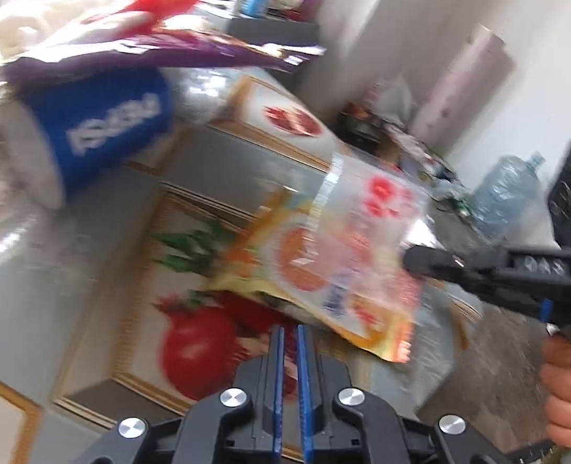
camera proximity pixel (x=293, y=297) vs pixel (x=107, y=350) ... Pixel (x=107, y=350).
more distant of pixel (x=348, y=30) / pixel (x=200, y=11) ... Pixel (x=348, y=30).
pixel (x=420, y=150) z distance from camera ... 52.3 inches.
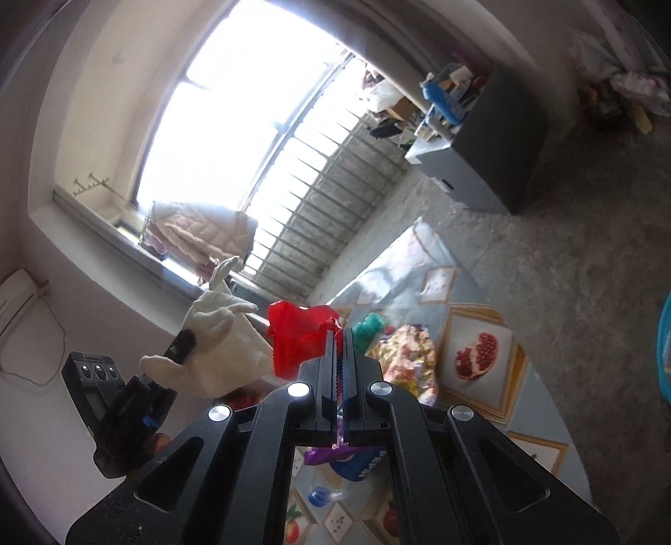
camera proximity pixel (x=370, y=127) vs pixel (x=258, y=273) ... Pixel (x=370, y=127).
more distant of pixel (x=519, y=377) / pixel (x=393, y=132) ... Pixel (x=393, y=132).
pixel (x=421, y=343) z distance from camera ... 11.1 inches.
